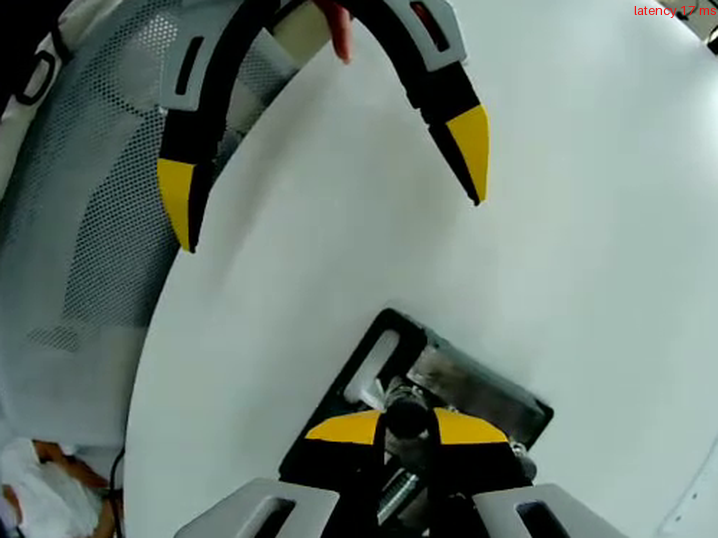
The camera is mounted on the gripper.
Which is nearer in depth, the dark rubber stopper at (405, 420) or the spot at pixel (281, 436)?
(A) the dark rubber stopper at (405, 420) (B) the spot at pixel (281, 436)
A
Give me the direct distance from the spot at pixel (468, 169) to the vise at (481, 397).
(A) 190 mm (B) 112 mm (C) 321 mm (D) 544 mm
B
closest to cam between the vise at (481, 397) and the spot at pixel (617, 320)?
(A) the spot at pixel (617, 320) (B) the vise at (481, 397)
B
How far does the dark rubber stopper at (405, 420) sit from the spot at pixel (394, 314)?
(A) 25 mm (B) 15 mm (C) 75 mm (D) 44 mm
C
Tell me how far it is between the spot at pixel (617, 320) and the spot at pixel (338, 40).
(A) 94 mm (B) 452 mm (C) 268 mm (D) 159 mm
C
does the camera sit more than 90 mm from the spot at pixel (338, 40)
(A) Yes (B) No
A
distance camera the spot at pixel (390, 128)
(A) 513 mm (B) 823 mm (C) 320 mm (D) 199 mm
D
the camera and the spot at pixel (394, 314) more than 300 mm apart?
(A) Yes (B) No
B
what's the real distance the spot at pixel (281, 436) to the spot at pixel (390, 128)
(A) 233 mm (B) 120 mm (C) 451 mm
A
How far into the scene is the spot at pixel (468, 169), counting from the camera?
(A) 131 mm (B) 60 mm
A
